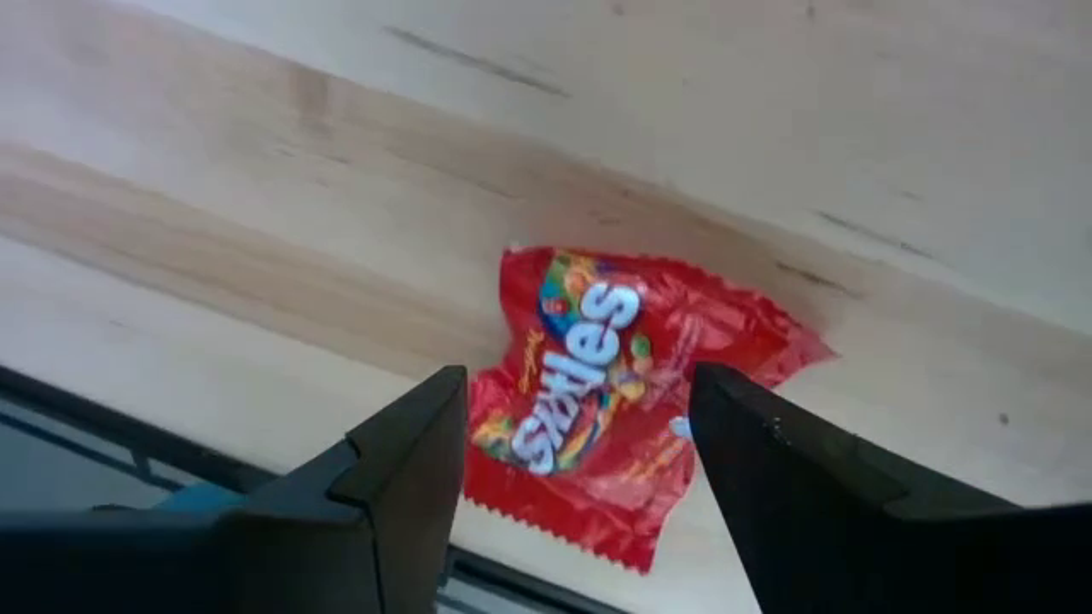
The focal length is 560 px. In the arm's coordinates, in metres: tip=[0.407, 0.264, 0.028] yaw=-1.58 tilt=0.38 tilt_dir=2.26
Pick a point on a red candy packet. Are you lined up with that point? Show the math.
Red candy packet: at (620, 318)
Spot straight below the gripper: (608, 364)
Offset right in the image: about 0.001 m
Offset up in the image: about 0.011 m
Image right, in the arm's axes = (cos(yaw), sin(yaw)) = (cos(-1.58), sin(-1.58)) = (-0.009, -1.000)
Image up, in the arm's axes = (-sin(yaw), cos(yaw)) = (1.000, -0.009)
Move = offset right * image right + offset up * image up = 0.001 * (-0.009, -1.000) + 0.011 * (1.000, -0.009) = (0.011, -0.001) m
New position = tip + move = (0.407, 0.264) + (0.011, -0.001) = (0.418, 0.263) m
Distance to move = sqrt(0.011^2 + (-0.001)^2) = 0.011 m
Lined up (within 0.02 m)? 0.011 < 0.02, so yes
